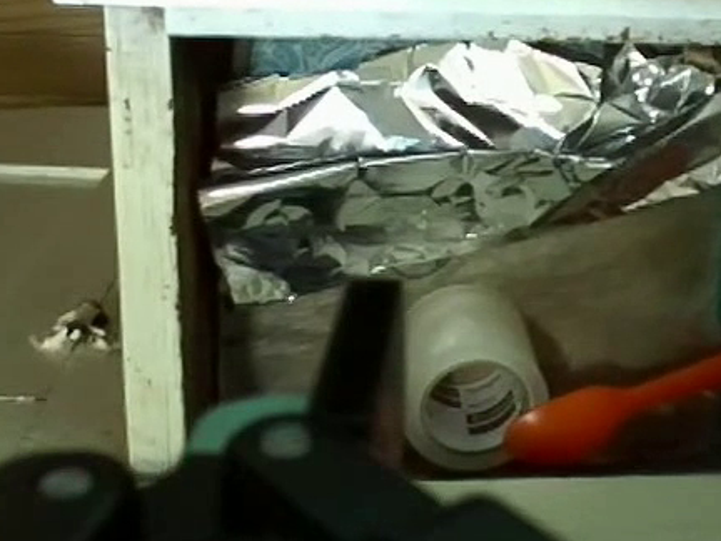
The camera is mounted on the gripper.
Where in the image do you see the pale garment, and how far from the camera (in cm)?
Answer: No pale garment in view, so I can't say.
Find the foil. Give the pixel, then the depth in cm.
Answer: x=421, y=171, 46.9 centimetres
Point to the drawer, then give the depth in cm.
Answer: x=146, y=236, 42.4 centimetres
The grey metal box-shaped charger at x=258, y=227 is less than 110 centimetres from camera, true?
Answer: I can't tell, because I don't see any grey metal box-shaped charger.
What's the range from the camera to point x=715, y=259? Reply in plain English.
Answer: From where the picture was taken, point x=715, y=259 is about 50.5 centimetres away.
